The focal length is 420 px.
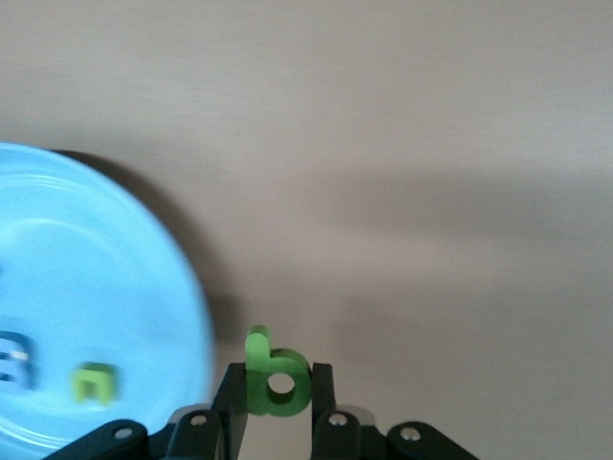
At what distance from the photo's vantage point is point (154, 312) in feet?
0.743

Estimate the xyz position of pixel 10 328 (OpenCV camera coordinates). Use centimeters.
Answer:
(-17.0, 5.7, 23.6)

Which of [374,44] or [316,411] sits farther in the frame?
[374,44]

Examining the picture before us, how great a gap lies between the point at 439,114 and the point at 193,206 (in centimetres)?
13.2

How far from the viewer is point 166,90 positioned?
0.211 metres

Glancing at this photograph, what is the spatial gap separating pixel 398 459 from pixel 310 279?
4.93 inches

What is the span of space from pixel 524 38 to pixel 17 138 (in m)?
0.258

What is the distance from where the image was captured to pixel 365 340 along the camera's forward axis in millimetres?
227

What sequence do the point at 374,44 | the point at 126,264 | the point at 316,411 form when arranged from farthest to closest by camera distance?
the point at 126,264, the point at 374,44, the point at 316,411

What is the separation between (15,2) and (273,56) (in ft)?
0.430

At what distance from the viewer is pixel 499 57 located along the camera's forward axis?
0.197 meters

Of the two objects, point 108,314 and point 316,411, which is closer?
point 316,411

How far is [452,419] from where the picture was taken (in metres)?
0.231

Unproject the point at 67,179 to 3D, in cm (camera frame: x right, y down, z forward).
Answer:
(-12.1, -2.6, 21.2)

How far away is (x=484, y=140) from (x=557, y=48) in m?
0.050

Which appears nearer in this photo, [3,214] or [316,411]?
[316,411]

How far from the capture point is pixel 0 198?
0.724 ft

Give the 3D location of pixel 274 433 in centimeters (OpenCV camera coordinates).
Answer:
(-1.9, 12.0, 24.1)

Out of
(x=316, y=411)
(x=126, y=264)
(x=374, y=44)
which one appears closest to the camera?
(x=316, y=411)

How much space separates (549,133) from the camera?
20.1 centimetres

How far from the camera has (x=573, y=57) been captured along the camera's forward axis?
7.64 inches

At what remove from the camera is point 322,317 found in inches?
8.90

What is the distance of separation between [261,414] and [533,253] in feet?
0.508
